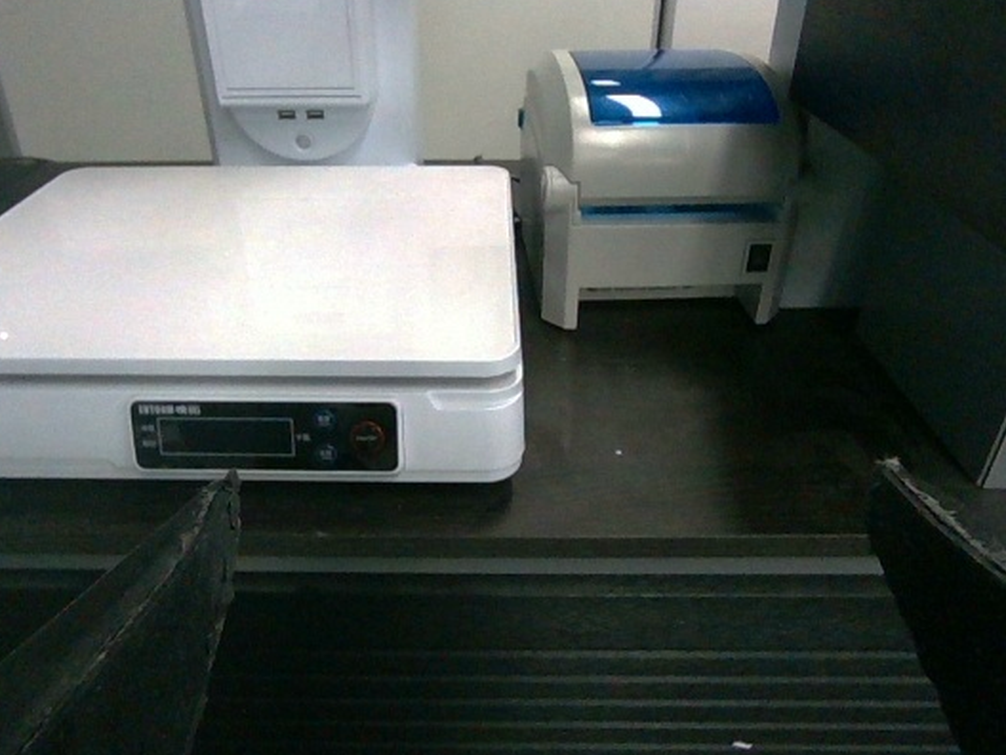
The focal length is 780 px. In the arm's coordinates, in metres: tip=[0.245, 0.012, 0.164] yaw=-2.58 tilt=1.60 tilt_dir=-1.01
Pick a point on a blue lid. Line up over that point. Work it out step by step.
Blue lid: at (671, 178)
Spot straight below the gripper: below the picture
Error right in the picture: about 0.113 m
Error up in the picture: about 0.410 m
Picture right, in the arm's axes = (cos(yaw), sin(yaw)) = (cos(-2.58), sin(-2.58)) = (-0.846, -0.533)
Picture up, in the arm's axes = (-sin(yaw), cos(yaw)) = (0.533, -0.846)
Move = error right * picture right + error up * picture up = 0.113 * (-0.846, -0.533) + 0.410 * (0.533, -0.846) = (0.123, -0.407) m
Goal = tip + move = (0.245, 0.012) + (0.123, -0.407) = (0.368, -0.395) m
Length of the move = sqrt(0.123^2 + (-0.407)^2) = 0.425 m
Lined up before moving (within 0.02 m)? 0.425 >= 0.02, so no
